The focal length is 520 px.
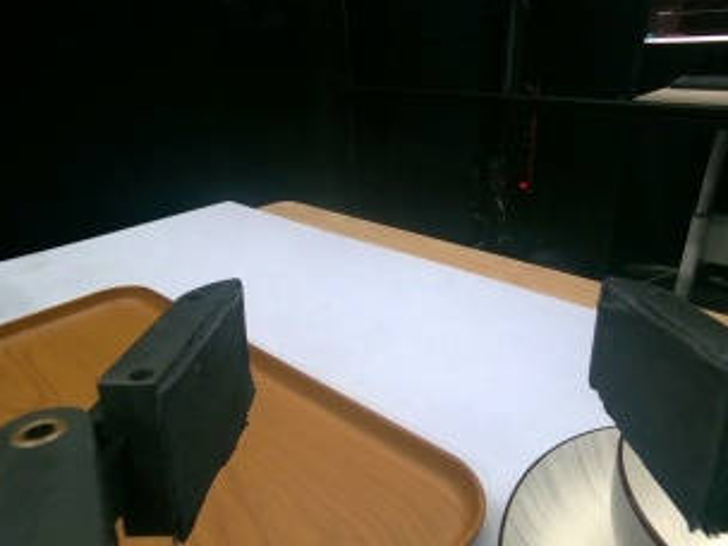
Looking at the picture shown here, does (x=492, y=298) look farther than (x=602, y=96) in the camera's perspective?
No

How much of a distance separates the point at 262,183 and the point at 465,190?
639 millimetres

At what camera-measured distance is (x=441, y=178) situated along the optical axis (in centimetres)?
165.7

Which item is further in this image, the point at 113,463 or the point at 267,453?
the point at 267,453

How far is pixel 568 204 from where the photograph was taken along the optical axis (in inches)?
71.75

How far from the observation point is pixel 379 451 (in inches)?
11.21

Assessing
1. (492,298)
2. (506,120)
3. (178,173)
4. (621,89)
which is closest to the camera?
(492,298)

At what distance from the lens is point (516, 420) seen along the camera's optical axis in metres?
0.309

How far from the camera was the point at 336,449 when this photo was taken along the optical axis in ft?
0.943

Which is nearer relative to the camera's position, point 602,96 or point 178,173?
point 178,173

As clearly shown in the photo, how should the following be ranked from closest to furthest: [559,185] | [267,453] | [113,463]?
[113,463] < [267,453] < [559,185]

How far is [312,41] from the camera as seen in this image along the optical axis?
1472 millimetres

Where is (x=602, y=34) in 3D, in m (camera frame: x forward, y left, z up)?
(1.455, -0.673, 0.673)

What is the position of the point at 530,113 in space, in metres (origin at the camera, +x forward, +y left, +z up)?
(1.194, -0.384, 0.367)

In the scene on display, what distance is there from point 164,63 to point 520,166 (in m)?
1.425

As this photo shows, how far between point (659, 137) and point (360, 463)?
1.762 metres

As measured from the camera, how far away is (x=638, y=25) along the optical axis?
136.7 cm

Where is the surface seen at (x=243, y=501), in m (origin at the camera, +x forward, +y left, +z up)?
(0.256, 0.060, -0.113)

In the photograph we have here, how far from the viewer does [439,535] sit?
9.20 inches

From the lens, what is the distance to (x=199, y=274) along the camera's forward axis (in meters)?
0.520

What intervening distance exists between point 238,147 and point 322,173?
30.4 centimetres

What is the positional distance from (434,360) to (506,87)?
1.865 m

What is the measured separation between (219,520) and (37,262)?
44.1 centimetres
